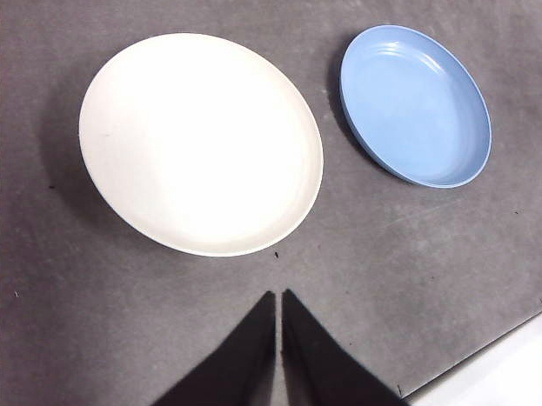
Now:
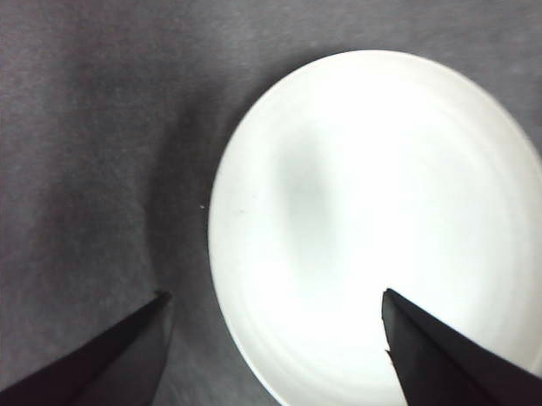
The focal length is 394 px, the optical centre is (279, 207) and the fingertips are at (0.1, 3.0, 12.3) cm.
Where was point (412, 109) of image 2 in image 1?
[223, 70]
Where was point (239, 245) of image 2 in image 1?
[107, 156]
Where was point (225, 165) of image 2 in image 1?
[89, 102]
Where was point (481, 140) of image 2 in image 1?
[274, 88]
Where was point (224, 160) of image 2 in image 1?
[88, 98]
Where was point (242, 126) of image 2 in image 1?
[98, 78]
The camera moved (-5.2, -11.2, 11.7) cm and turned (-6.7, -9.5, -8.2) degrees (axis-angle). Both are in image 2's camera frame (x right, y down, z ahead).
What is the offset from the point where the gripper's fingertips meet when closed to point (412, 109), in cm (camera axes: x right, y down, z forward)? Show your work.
Same point in image 1: (223, 70)
Lens distortion: small
Without the rotation = (223, 70) rotated by (6.7, 9.5, 8.2) degrees = (312, 15)
Shift in x = 312 - 412 = -100 px
Pixels from centre = 312 - 279 = 33 px
Depth = (focal length * move right - pixels from centre * move ahead) / shift = (394 * (-5.2) - 33 * 11.7) / (-100) = (-2048.8 - 386.1) / (-100) = -2434.9 / (-100) = 24.3 cm
Right of the camera = (x - centre x) * depth / focal length = (412 - 279) * 24.3 / 394 = 8.2 cm
Down from the camera = (y - centre y) * depth / focal length = (109 - 207) * 24.3 / 394 = -6.0 cm
Offset = (right, down, depth) - fingertips = (8.2, -6.0, 24.3) - (0.1, 3.0, 12.3) = (8.1, -9.0, 12.0) cm
If I closed now, would that point be between the fingertips? no
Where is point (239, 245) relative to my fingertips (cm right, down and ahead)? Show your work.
Same point in image 1: (107, 156)
Lens distortion: small
Without the rotation = (107, 156) rotated by (6.7, 9.5, 8.2) degrees = (189, 93)
Shift in y = 93 - 245 = -152 px
Pixels from centre = 93 - 207 = -114 px
Depth = (focal length * move down - pixels from centre * move ahead) / shift = (394 * (-11.2) - (-114) * 11.7) / (-152) = (-4412.8 - (-1333.8)) / (-152) = -3079 / (-152) = 20.3 cm
Right of the camera = (x - centre x) * depth / focal length = (239 - 279) * 20.3 / 394 = -2.1 cm
Down from the camera = (y - centre y) * depth / focal length = (245 - 207) * 20.3 / 394 = 2.0 cm
Offset = (right, down, depth) - fingertips = (-2.1, 2.0, 20.3) - (0.1, 3.0, 12.3) = (-2.2, -1.0, 8.0) cm
If I closed now, would that point be between the fingertips? no
